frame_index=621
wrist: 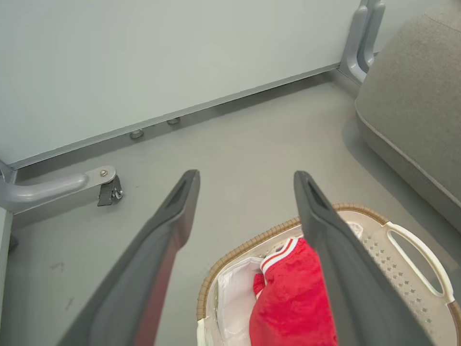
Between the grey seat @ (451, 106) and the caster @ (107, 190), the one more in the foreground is the grey seat.
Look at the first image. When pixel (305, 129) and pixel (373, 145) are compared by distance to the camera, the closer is pixel (373, 145).
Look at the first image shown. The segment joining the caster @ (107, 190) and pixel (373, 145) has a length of 0.607m.
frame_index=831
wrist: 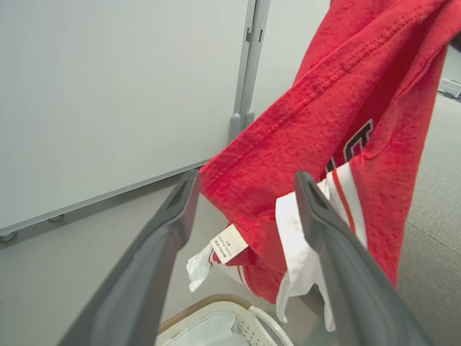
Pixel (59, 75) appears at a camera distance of 0.447m.
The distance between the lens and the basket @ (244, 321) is 0.416m.
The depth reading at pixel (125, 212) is 0.720m.
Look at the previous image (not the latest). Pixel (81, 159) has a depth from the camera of 0.651m.
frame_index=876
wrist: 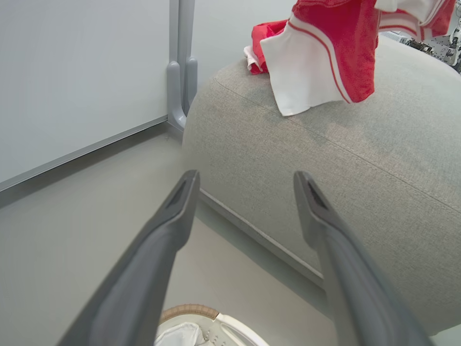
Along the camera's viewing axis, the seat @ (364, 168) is 0.300m out.
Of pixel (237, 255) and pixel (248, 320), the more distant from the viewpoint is pixel (237, 255).
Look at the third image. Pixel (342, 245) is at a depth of 0.071m.
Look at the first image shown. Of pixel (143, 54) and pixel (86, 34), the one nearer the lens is pixel (86, 34).
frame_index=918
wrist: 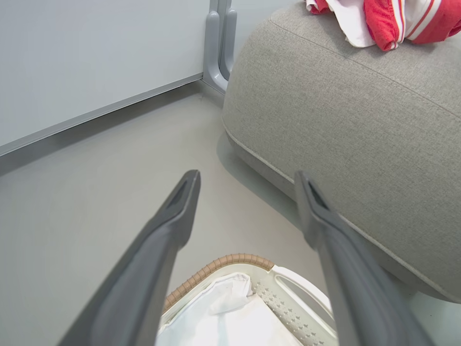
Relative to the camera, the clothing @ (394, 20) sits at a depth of 0.269m.
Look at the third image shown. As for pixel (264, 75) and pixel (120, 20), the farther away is pixel (120, 20).
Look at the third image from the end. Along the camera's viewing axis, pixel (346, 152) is 0.169m out.
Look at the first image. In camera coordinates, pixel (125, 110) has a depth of 0.560m.
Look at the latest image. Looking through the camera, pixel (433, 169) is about 0.266m away.
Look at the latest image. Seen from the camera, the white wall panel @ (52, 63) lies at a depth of 0.399m.
